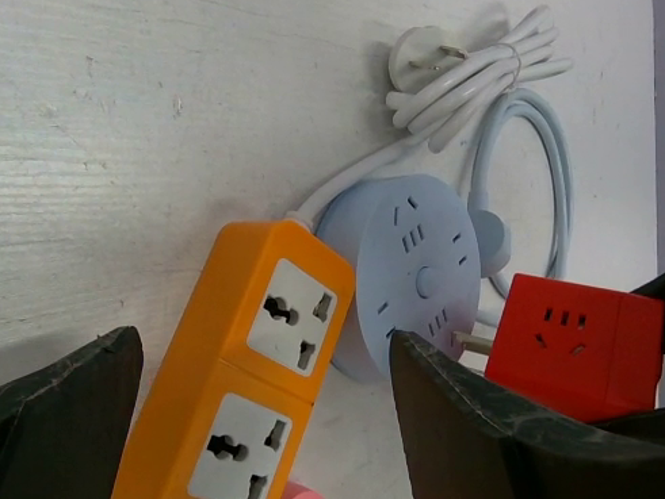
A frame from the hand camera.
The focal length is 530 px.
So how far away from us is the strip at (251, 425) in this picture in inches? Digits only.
6.8

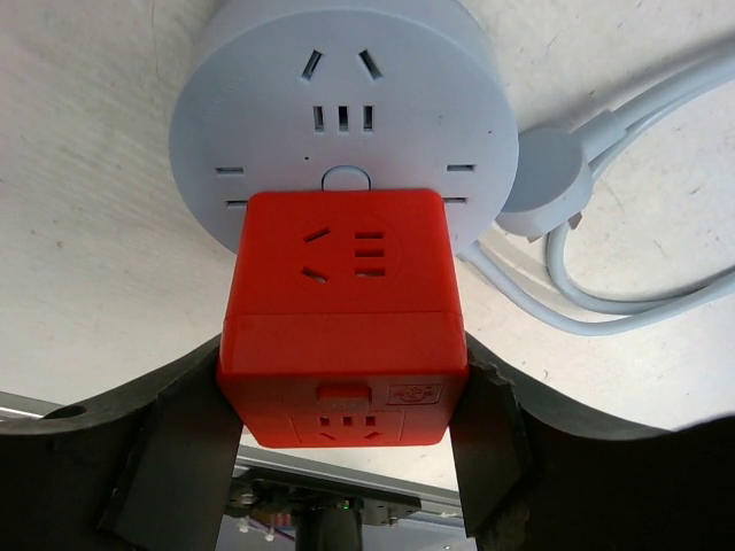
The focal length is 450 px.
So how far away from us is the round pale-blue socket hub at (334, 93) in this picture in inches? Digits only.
4.3

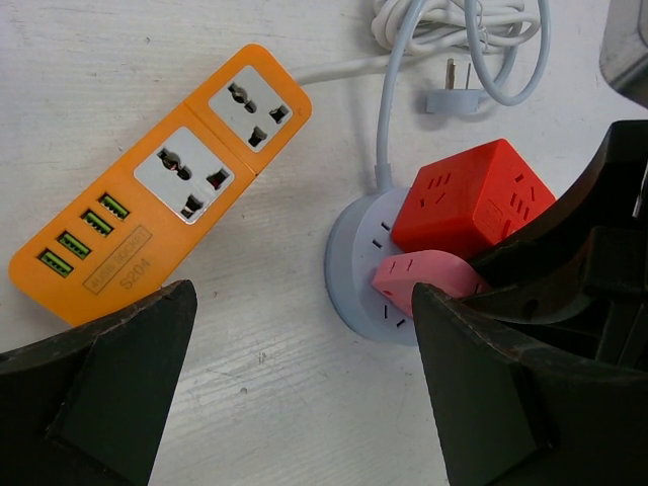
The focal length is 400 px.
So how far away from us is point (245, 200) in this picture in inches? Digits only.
8.9

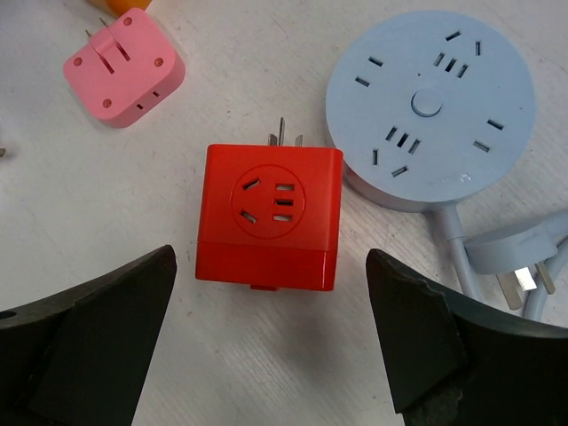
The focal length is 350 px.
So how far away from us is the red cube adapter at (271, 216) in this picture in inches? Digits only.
5.6

